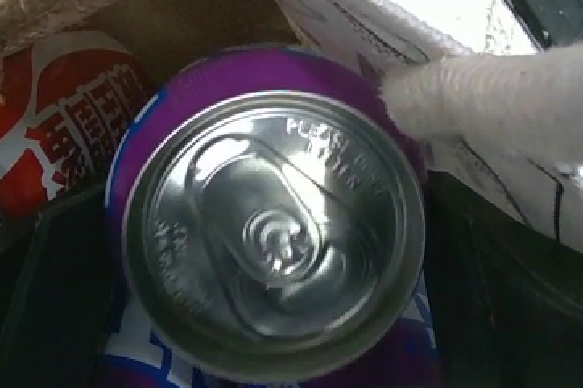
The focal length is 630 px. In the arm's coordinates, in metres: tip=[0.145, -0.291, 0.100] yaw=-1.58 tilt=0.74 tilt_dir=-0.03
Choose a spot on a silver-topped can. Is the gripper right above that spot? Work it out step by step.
Silver-topped can: at (264, 200)
Spot straight below the gripper: (270, 186)
Offset right in the picture: about 0.000 m
Offset up in the picture: about 0.007 m, ignoring height (the point only appears below the landing spot because of the viewpoint)
Picture right, in the arm's axes = (cos(yaw), sin(yaw)) = (cos(-1.58), sin(-1.58)) = (-0.009, -1.000)
Picture up, in the arm's axes = (-sin(yaw), cos(yaw)) = (1.000, -0.009)
Move = offset right * picture right + offset up * picture up = 0.000 * (-0.009, -1.000) + 0.007 * (1.000, -0.009) = (0.007, 0.000) m
Target = tip + move = (0.145, -0.291) + (0.007, 0.000) = (0.152, -0.291) m
Distance to move = sqrt(0.007^2 + 0.000^2) = 0.007 m
Lined up (within 0.02 m)? 0.007 < 0.02, so yes
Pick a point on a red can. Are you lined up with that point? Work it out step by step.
Red can: at (74, 90)
Spot straight below the gripper: (270, 186)
Offset right in the picture: about -0.044 m
Offset up in the picture: about 0.023 m
Picture right, in the arm's axes = (cos(yaw), sin(yaw)) = (cos(-1.58), sin(-1.58)) = (-0.009, -1.000)
Picture up, in the arm's axes = (-sin(yaw), cos(yaw)) = (1.000, -0.009)
Move = offset right * picture right + offset up * picture up = -0.044 * (-0.009, -1.000) + 0.023 * (1.000, -0.009) = (0.023, 0.044) m
Target = tip + move = (0.145, -0.291) + (0.023, 0.044) = (0.168, -0.247) m
Distance to move = sqrt(0.023^2 + 0.044^2) = 0.050 m
Lined up (within 0.02 m)? 0.050 >= 0.02, so no
